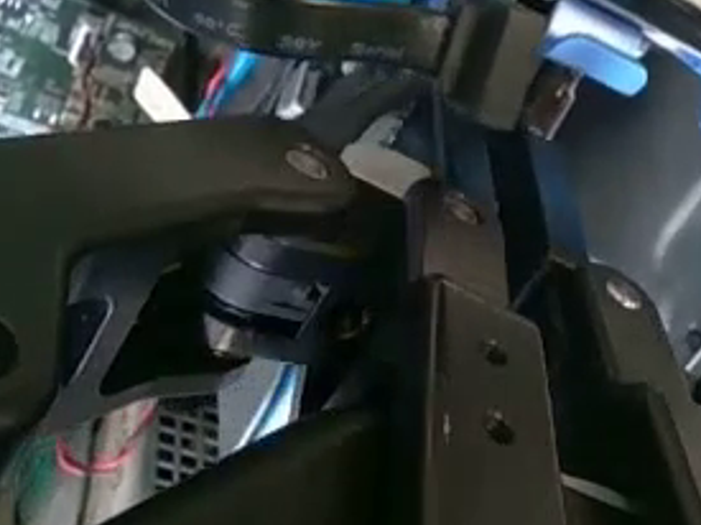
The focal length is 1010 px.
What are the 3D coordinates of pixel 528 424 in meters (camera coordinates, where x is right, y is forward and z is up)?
(0.016, 0.088, -0.014)

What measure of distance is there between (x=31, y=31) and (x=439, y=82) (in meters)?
0.197

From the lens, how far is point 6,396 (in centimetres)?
7.2

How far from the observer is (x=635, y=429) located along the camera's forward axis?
99 millimetres

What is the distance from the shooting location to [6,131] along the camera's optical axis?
11.73 inches

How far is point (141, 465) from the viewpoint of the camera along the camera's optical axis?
0.913 ft

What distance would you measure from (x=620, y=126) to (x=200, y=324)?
15.2 cm

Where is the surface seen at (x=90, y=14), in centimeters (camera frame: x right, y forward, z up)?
(-7.1, 28.0, 6.8)

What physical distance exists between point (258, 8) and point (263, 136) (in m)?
0.016

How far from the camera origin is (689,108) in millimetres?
213

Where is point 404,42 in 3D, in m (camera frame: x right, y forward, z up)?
(0.006, 0.110, 0.024)

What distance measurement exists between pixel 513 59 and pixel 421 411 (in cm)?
4.6

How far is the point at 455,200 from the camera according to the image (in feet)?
0.406

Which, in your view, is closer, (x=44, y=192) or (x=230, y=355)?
(x=44, y=192)

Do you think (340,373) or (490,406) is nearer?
(490,406)

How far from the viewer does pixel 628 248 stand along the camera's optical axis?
0.718 ft

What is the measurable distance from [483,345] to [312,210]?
0.027 m

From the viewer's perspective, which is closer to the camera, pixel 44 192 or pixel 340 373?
pixel 44 192

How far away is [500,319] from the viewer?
3.95 inches

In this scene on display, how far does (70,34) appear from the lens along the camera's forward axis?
28.2 centimetres

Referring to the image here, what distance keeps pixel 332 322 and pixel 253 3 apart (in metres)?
0.036
